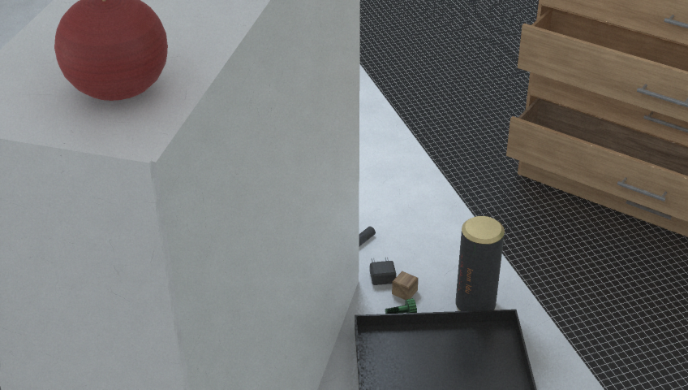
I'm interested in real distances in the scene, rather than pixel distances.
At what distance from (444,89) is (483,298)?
2.257 m

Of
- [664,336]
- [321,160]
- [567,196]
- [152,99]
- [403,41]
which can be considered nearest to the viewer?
[152,99]

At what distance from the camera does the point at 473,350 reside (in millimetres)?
1280

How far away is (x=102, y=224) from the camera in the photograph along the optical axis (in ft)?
2.259

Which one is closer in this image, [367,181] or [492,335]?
[492,335]

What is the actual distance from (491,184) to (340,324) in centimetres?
183.2

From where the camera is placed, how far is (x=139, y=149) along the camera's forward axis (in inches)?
25.83

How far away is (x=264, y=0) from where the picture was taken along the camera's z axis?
81.8cm

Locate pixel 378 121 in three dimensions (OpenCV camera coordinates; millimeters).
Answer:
(57, -122, 1693)

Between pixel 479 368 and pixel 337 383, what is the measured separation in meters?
0.177

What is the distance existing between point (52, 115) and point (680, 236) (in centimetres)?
248.3

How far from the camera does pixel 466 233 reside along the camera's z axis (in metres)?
1.258

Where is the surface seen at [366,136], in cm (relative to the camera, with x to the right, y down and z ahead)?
(3.6, -9.6, 166.0)

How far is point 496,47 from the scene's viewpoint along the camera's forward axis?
3727 millimetres

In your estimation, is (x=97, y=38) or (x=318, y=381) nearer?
(x=97, y=38)

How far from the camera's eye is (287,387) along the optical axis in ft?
3.555

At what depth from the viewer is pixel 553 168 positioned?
2853 mm
